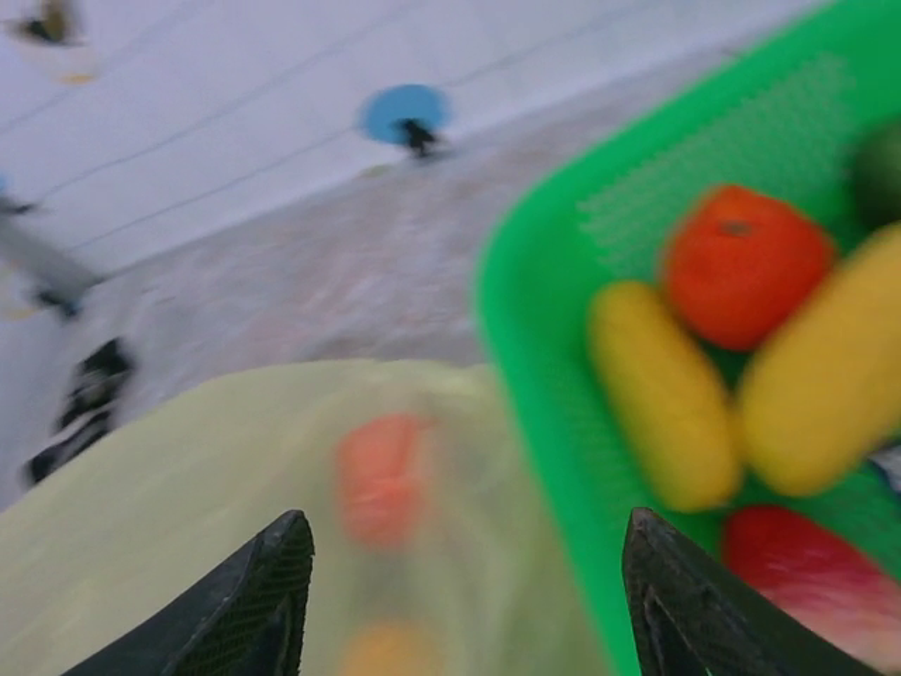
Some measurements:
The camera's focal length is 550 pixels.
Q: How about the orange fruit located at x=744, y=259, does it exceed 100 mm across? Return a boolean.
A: false
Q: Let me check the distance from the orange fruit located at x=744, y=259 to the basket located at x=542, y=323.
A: 91 mm
